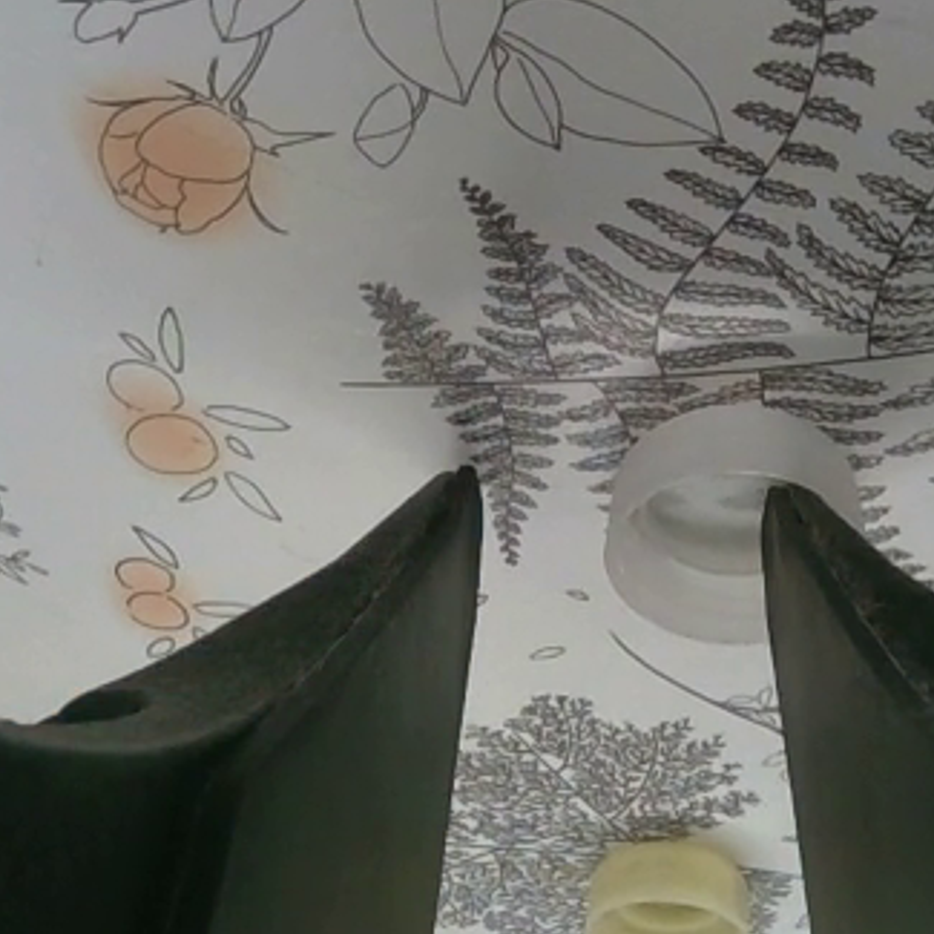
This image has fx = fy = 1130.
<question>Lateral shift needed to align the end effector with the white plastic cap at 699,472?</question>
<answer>Right by 0.010 m</answer>
